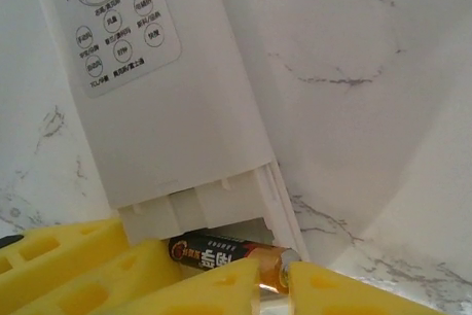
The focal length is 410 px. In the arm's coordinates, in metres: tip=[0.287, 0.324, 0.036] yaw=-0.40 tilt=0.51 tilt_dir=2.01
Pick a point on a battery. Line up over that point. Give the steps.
Battery: at (196, 249)
Spot straight below the gripper: (283, 269)
Offset right in the image: about -0.026 m
Offset up in the image: about 0.000 m
Image right, in the arm's axes = (cos(yaw), sin(yaw)) = (cos(-0.40), sin(-0.40)) = (0.921, -0.389)
Image up, in the arm's axes = (-sin(yaw), cos(yaw)) = (0.389, 0.921)
Move = offset right * image right + offset up * image up = -0.026 * (0.921, -0.389) + 0.000 * (0.389, 0.921) = (-0.024, 0.010) m
Target = tip + move = (0.287, 0.324) + (-0.024, 0.010) = (0.263, 0.334) m
Length of the move = sqrt((-0.024)^2 + 0.010^2) = 0.026 m
Lined up to begin with (within 0.02 m)? 0.026 >= 0.02, so no
